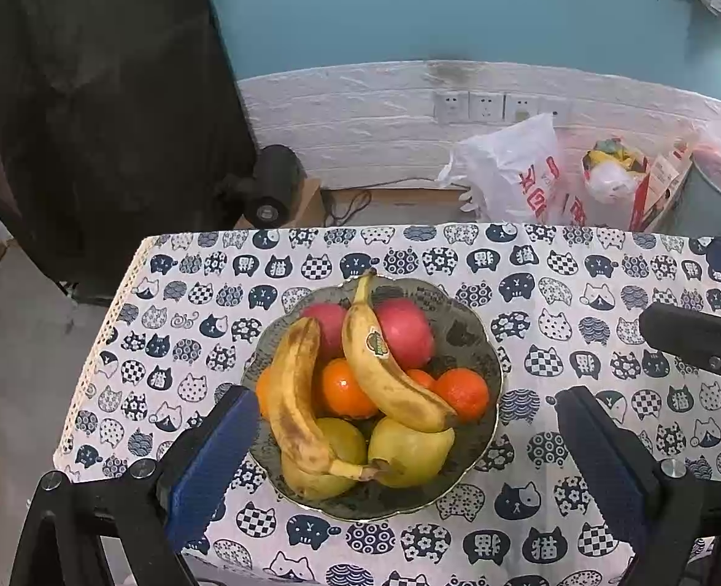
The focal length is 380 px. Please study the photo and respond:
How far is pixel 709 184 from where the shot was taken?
571mm

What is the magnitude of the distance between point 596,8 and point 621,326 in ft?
2.31

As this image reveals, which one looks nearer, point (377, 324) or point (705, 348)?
point (705, 348)

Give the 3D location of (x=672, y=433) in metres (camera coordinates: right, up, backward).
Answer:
(0.315, -0.152, -0.268)

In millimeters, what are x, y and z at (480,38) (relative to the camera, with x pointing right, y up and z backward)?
(248, 561, -660)

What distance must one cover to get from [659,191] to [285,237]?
0.91m

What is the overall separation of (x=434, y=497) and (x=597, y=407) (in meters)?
0.21

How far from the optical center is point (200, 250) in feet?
1.72

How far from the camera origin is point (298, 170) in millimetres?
997

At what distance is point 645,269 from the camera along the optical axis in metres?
0.38

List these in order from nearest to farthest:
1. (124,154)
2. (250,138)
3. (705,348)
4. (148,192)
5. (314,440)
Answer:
(705,348)
(314,440)
(124,154)
(148,192)
(250,138)

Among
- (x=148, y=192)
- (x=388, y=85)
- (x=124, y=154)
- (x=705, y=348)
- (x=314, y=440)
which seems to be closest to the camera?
(x=705, y=348)

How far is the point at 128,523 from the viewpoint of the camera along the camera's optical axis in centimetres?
5.7

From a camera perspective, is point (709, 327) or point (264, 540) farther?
point (264, 540)

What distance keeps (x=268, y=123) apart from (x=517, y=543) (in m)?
1.04

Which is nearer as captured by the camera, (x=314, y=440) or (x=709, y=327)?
(x=709, y=327)

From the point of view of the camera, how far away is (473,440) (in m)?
0.28

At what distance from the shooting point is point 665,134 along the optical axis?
673 millimetres

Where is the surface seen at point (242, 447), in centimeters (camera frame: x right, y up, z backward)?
(-3.8, -4.8, -10.7)

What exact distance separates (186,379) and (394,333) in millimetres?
272

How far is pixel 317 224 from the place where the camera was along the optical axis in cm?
103.8

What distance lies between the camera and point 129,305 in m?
0.49

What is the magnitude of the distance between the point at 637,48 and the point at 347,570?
1059mm
